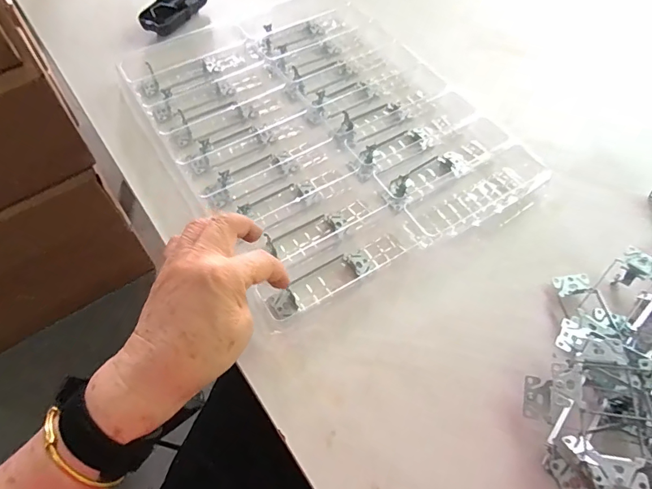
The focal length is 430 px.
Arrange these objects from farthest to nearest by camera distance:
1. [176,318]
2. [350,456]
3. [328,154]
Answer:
1. [328,154]
2. [350,456]
3. [176,318]

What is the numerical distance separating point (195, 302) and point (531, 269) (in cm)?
32.6

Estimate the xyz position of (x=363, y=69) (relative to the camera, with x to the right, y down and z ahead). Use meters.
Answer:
(0.049, -0.234, 0.572)

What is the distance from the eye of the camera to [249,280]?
29.6 cm

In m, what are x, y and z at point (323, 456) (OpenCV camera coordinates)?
(-0.002, 0.167, 0.337)

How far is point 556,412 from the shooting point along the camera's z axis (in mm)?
345

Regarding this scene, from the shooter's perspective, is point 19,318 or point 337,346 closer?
point 337,346

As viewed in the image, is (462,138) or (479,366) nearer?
(479,366)

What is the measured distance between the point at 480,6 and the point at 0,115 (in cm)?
80.0

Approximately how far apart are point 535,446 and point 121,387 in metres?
0.309

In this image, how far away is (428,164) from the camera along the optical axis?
0.492m

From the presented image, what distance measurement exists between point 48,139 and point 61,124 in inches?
1.55

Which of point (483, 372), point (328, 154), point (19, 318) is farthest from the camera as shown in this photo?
point (19, 318)

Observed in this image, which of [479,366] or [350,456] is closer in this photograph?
[350,456]

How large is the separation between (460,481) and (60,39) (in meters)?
0.713

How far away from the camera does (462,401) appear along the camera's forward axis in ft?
1.186

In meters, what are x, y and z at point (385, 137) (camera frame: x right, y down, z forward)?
(0.070, -0.128, 0.510)

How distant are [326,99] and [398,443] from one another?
38.5cm

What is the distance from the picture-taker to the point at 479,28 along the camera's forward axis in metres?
0.639

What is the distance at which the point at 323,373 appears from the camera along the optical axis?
37.0cm

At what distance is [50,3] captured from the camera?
633 millimetres

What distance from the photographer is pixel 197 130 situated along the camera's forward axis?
1.629 ft

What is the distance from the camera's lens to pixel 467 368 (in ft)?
1.237
